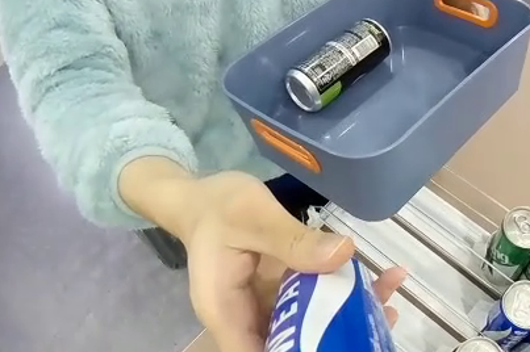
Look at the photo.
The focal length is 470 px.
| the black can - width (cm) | 5 |
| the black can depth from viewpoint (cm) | 45 |
